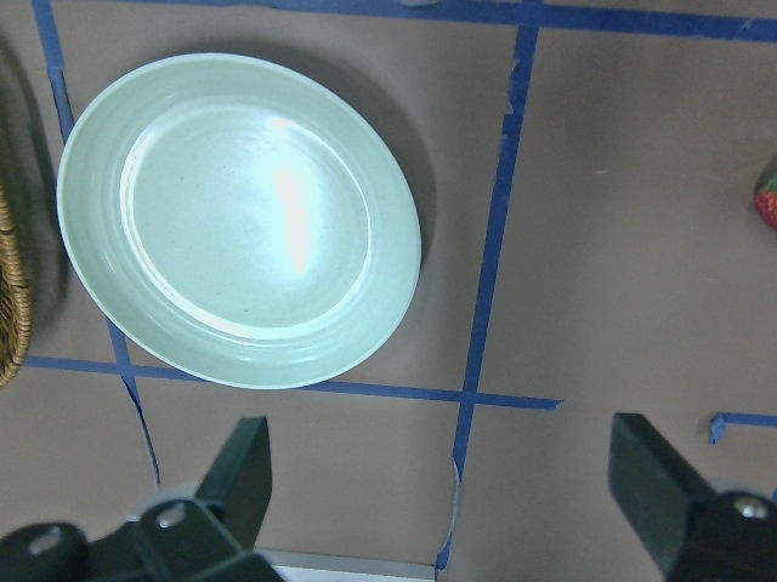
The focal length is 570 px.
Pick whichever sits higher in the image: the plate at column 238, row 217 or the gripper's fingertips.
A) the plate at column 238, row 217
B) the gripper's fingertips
A) the plate at column 238, row 217
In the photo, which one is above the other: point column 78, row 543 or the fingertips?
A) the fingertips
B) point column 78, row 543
A) the fingertips
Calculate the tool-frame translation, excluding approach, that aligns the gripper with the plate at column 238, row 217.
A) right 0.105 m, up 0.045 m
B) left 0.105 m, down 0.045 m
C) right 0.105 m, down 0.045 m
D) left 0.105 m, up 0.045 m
D) left 0.105 m, up 0.045 m
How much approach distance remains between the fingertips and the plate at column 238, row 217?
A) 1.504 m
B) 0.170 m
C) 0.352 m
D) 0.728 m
B) 0.170 m
